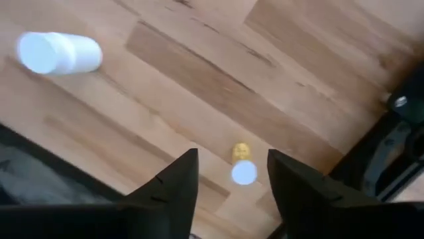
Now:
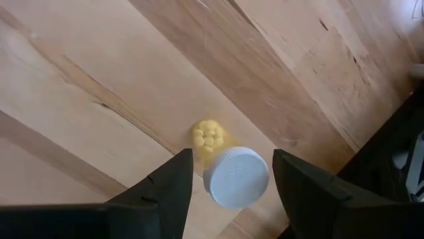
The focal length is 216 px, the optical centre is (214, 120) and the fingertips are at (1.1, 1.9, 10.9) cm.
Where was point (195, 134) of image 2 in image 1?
[233, 150]
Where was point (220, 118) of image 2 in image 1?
[246, 141]
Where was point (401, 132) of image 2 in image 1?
[372, 140]
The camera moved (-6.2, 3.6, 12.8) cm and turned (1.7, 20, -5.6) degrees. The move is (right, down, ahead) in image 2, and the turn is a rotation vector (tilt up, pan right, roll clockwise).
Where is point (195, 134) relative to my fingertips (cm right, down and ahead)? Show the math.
Match in image 1: (233, 150)
Lens distortion: small
Corrected for the turn = (233, 150) rotated by (-1.7, -20, 5.6) degrees = (153, 156)
Parallax in x = 153 - 195 = -42 px
Pixels from centre = 153 - 214 = -61 px
Depth = (focal length * move right - pixels from centre * move ahead) / parallax = (216 * (-6.2) - (-61) * 12.8) / (-42) = (-1339.2 - (-780.8)) / (-42) = -558.4 / (-42) = 13.3 cm
Right of the camera = (x - centre x) * depth / focal length = (195 - 214) * 13.3 / 216 = -1.2 cm
Down from the camera = (y - centre y) * depth / focal length = (134 - 120) * 13.3 / 216 = 0.9 cm
From the fingertips = (right, down, depth) - fingertips = (-1.2, 0.9, 13.3) - (1.1, 1.9, 10.9) = (-2.3, -1.0, 2.4) cm
Between the fingers? no
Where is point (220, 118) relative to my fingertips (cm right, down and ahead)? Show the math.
Match in image 1: (246, 141)
Lens distortion: small
Corrected for the turn = (246, 141) rotated by (-1.7, -20, 5.6) degrees = (167, 147)
Parallax in x = 167 - 220 = -53 px
Pixels from centre = 167 - 214 = -47 px
Depth = (focal length * move right - pixels from centre * move ahead) / parallax = (216 * (-6.2) - (-47) * 12.8) / (-53) = (-1339.2 - (-601.6)) / (-53) = -737.6 / (-53) = 13.9 cm
Right of the camera = (x - centre x) * depth / focal length = (220 - 214) * 13.9 / 216 = 0.4 cm
Down from the camera = (y - centre y) * depth / focal length = (118 - 120) * 13.9 / 216 = -0.1 cm
From the fingertips = (right, down, depth) - fingertips = (0.4, -0.1, 13.9) - (1.1, 1.9, 10.9) = (-0.7, -2.0, 3.0) cm
Between the fingers? no
